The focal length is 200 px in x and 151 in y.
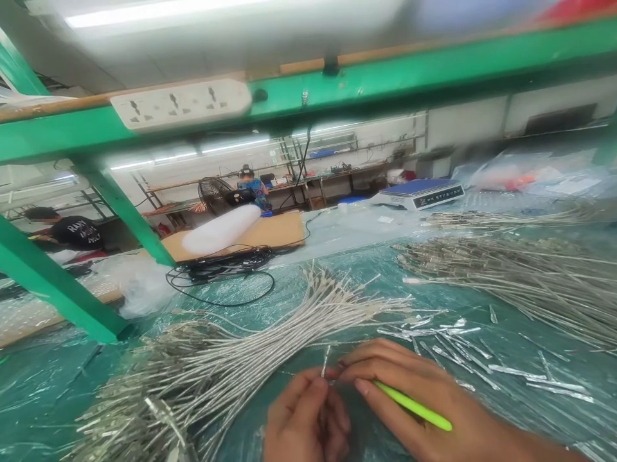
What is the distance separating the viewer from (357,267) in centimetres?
56.5

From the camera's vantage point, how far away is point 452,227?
710 millimetres

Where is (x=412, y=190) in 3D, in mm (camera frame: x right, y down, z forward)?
(457, -242, 964)

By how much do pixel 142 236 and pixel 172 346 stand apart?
0.471m

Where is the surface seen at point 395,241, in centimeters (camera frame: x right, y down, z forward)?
(27.7, 4.6, 69.0)

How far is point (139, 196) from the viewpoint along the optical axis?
2.979 meters

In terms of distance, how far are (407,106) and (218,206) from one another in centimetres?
112.4

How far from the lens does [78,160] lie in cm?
47.3

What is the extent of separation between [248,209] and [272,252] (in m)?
0.464

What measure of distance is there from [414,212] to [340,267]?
534 millimetres

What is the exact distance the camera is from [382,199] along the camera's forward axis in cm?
108.0

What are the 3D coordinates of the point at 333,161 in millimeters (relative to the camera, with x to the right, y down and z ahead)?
(388, -1550, 3432)

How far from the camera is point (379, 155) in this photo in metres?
3.625

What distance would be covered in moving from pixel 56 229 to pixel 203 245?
322.7 cm

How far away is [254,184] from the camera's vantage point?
245.4 cm

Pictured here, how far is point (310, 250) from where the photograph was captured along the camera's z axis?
704 mm

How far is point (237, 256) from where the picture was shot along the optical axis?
69.5 centimetres

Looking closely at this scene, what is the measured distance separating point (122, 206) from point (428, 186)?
1225 millimetres
